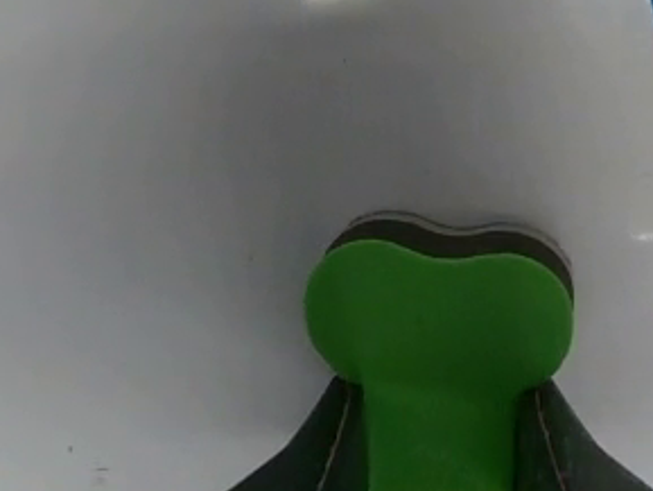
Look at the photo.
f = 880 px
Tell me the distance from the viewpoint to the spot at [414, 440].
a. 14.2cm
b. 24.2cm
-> a.
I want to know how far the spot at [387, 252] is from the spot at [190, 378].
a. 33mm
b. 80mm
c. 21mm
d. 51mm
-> d.
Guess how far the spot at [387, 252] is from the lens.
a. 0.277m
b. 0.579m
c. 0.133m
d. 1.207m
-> c.
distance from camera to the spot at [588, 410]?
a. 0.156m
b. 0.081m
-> a.
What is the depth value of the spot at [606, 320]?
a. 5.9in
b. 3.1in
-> a.
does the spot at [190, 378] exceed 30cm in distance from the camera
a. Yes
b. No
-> b.
